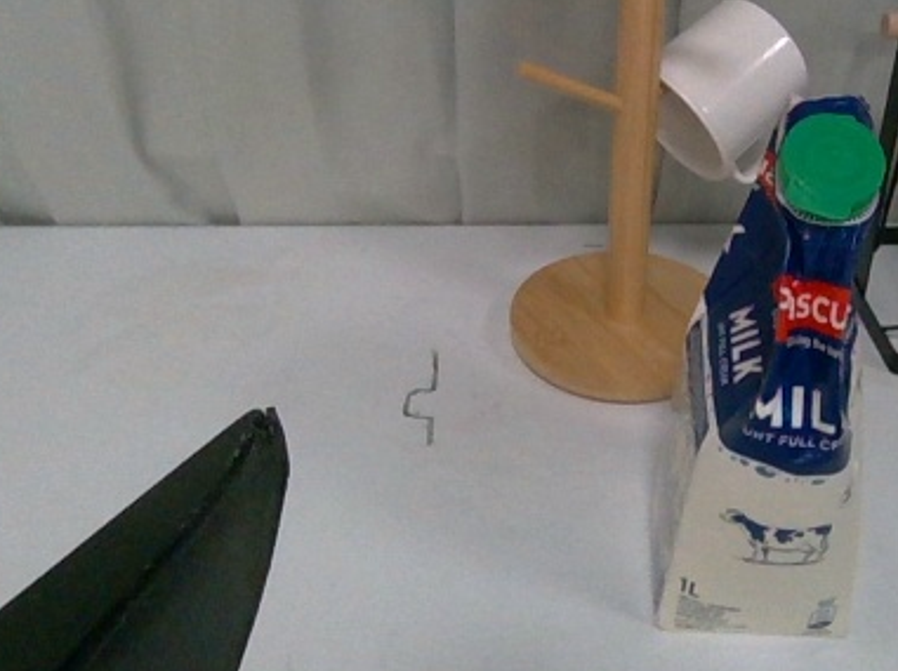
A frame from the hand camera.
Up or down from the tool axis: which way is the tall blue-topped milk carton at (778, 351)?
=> Down.
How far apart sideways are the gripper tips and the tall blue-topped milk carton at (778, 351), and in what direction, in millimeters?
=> Right by 54 millimeters.
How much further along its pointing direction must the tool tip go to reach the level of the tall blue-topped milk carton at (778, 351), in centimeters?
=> 14.5 centimeters.
